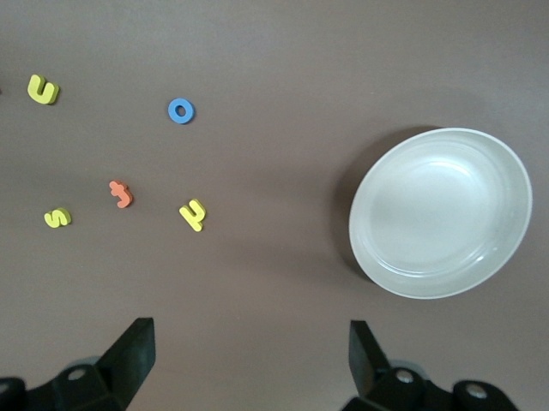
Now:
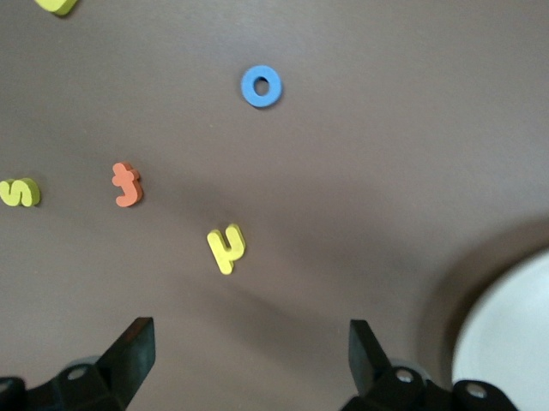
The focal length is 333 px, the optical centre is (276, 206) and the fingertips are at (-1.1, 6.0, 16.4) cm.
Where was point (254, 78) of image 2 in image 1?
[175, 107]
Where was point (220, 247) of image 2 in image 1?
[189, 215]
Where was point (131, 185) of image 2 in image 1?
[124, 193]
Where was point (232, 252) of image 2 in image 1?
[197, 216]
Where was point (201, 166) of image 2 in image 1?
[161, 169]
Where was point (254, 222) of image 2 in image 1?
[206, 193]
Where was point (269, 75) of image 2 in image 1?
[183, 103]
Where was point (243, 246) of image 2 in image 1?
[203, 210]
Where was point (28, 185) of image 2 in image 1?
[61, 211]
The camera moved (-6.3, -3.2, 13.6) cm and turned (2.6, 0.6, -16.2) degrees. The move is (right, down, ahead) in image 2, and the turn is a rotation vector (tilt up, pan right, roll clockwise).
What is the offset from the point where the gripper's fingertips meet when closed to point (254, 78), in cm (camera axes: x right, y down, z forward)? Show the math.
Same point in image 1: (175, 107)
Lens distortion: small
With the camera's turn undone = (175, 107) rotated by (-2.6, -0.6, 16.2) degrees = (202, 98)
Parallax in x = 202 - 254 = -52 px
Pixels from centre = 202 - 276 = -74 px
Depth = (focal length × move right - pixels from centre × move ahead) / parallax = (333 × (-6.3) - (-74) × 13.6) / (-52) = (-2097.9 - (-1006.4)) / (-52) = -1091.5 / (-52) = 21.0 cm
Right of the camera = (x - centre x) × depth / focal length = (254 - 276) × 21.0 / 333 = -1.4 cm
Down from the camera = (y - centre y) × depth / focal length = (78 - 206) × 21.0 / 333 = -8.1 cm
Offset = (right, down, depth) - fingertips = (-1.4, -8.1, 21.0) - (-1.1, 6.0, 16.4) = (-0.3, -14.1, 4.6) cm
Between the fingers? no
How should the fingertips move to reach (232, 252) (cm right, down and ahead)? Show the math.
Same point in image 1: (197, 216)
Lens distortion: small
With the camera's turn undone = (197, 216) rotated by (-2.6, -0.6, 16.2) degrees = (192, 208)
Parallax in y = 208 - 252 = -44 px
Pixels from centre = 208 - 206 = 2 px
Depth = (focal length × move down - pixels from centre × move ahead) / parallax = (333 × (-3.2) - 2 × 13.6) / (-44) = (-1065.6 - 27.2) / (-44) = -1092.8 / (-44) = 24.8 cm
Right of the camera = (x - centre x) × depth / focal length = (232 - 276) × 24.8 / 333 = -3.3 cm
Down from the camera = (y - centre y) × depth / focal length = (252 - 206) × 24.8 / 333 = 3.4 cm
Offset = (right, down, depth) - fingertips = (-3.3, 3.4, 24.8) - (-1.1, 6.0, 16.4) = (-2.2, -2.6, 8.4) cm
Between the fingers? no
